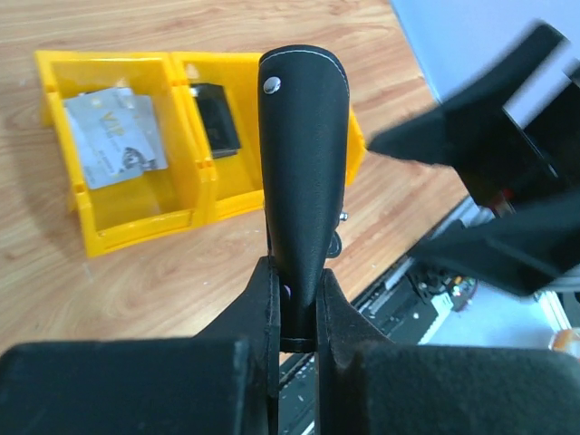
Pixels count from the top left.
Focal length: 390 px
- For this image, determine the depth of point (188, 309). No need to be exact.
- 442 mm
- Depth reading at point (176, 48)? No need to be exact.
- 498 mm
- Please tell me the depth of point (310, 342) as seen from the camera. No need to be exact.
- 111 mm
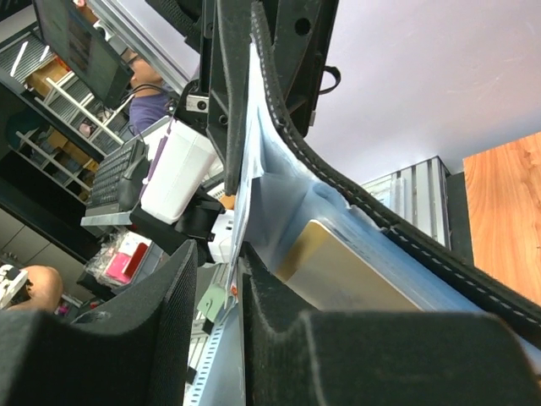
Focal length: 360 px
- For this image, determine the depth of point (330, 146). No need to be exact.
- 753 mm
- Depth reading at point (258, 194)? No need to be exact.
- 117 mm
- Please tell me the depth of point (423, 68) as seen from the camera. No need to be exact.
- 599 mm
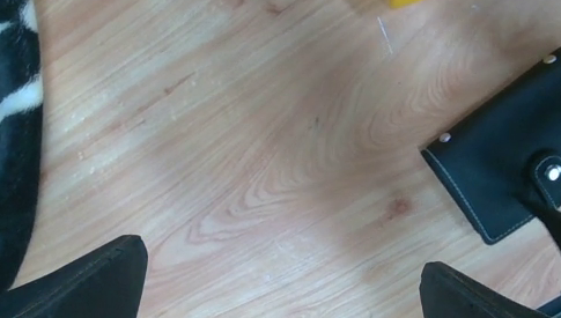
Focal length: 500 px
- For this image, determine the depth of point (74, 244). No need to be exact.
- 308 mm
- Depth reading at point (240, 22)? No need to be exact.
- 290 mm
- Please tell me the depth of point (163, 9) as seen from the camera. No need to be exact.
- 287 mm
